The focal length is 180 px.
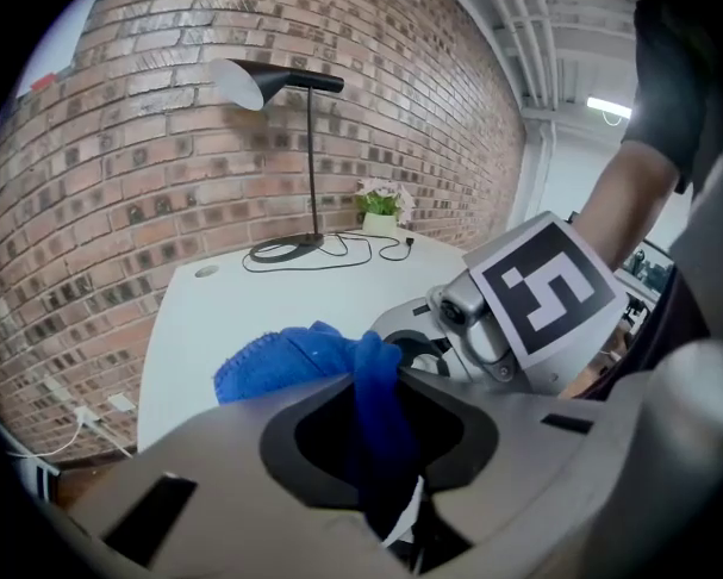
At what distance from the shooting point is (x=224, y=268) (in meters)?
0.360

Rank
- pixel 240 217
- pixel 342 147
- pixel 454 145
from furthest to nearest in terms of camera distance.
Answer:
pixel 454 145 → pixel 342 147 → pixel 240 217

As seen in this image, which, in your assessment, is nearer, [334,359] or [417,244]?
[334,359]

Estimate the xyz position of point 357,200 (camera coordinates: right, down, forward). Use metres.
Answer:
(-0.016, -0.318, 0.600)

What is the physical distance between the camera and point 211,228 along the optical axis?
0.378 meters

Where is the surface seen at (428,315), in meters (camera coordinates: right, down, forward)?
(0.051, 0.020, 0.133)

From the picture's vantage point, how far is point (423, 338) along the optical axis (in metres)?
0.128

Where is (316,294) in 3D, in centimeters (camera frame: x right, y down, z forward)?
(-7.7, 0.9, 30.4)

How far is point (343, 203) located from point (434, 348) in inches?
23.25

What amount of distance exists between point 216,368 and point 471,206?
170.6 centimetres

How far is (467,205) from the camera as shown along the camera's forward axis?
1.191 m

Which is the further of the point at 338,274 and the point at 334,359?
the point at 338,274

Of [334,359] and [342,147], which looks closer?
[334,359]

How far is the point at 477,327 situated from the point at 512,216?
12.086 feet

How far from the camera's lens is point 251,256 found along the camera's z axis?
0.398 metres

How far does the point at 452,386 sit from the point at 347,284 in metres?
0.280

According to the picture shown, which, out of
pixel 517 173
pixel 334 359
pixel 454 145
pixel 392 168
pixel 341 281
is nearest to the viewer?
pixel 334 359

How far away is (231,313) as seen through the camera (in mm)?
246

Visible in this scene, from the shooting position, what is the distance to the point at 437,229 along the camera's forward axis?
105.4 centimetres

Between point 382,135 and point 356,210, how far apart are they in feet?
1.009

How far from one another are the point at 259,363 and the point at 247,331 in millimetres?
157

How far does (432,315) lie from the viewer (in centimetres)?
13.0

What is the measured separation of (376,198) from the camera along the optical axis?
21.75 inches
